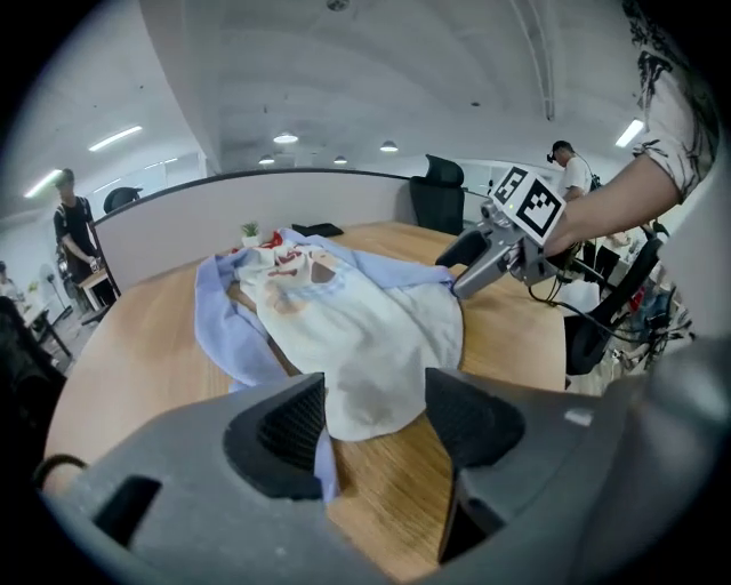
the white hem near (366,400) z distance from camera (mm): 119
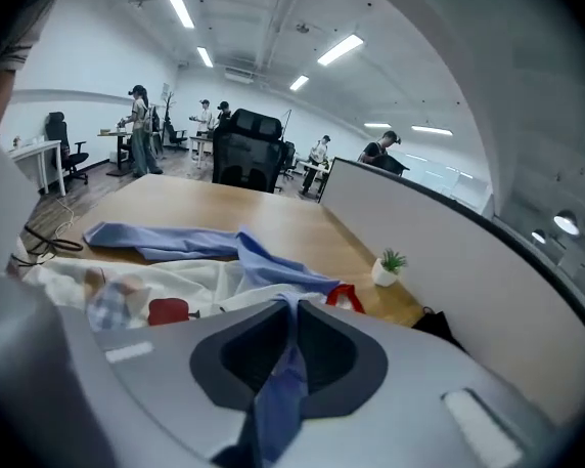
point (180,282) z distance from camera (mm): 183
